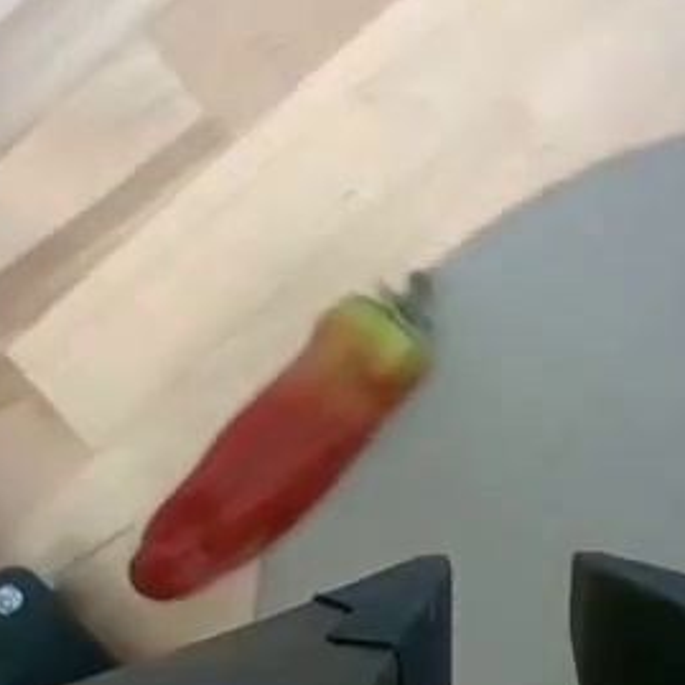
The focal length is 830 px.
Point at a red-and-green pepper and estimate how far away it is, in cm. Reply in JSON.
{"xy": [273, 449], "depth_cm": 25.8}
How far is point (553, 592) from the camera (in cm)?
28.9
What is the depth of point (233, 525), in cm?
26.5
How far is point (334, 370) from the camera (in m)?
0.252
